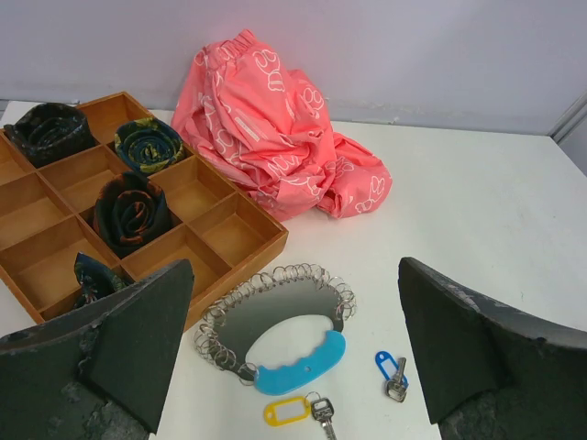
Packing a shelf left to right in the order shown in the photo, does the silver key at pixel (396, 390) go in before or after the light blue curved segment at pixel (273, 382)?
after

Suppose a tracker confused the two and placed the silver key at pixel (396, 390) at the light blue curved segment's location. In the image, is its error toward the left or right?
left

